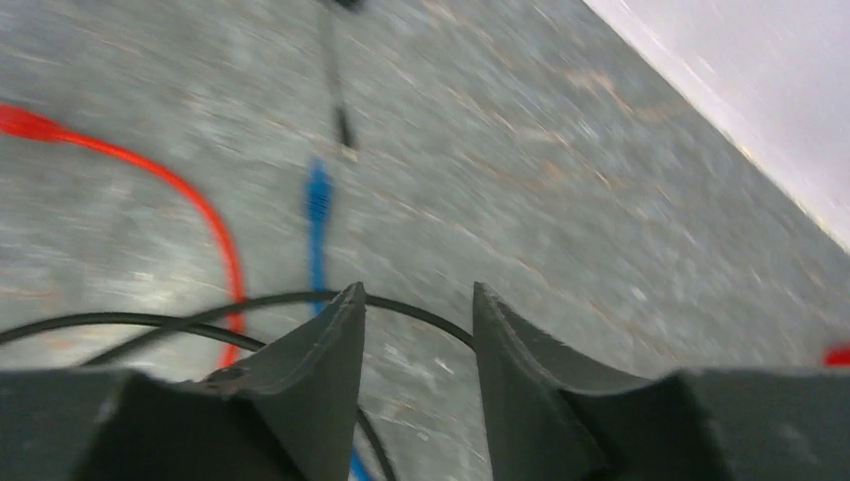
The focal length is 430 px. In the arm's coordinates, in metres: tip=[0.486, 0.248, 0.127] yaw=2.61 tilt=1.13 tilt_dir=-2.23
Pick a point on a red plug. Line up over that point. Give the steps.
Red plug: at (22, 124)
Where the gripper would land: (371, 312)
Error right in the picture ≈ -0.186 m
Error up in the picture ≈ 0.092 m
Picture right, in the arm's axes = (cos(yaw), sin(yaw)) = (cos(2.61), sin(2.61)) = (-0.862, 0.507)
Picture up, in the arm's axes = (-sin(yaw), cos(yaw)) = (-0.507, -0.862)
Move = error right × picture right + error up × picture up = -0.186 × (-0.862, 0.507) + 0.092 × (-0.507, -0.862) = (0.114, -0.174) m
Target = tip + move = (0.486, 0.248) + (0.114, -0.174) = (0.600, 0.074) m
Distance to move = √(0.114² + (-0.174)²) = 0.208 m
Lined up before the move (within 0.02 m)? 0.208 ≥ 0.02, so no
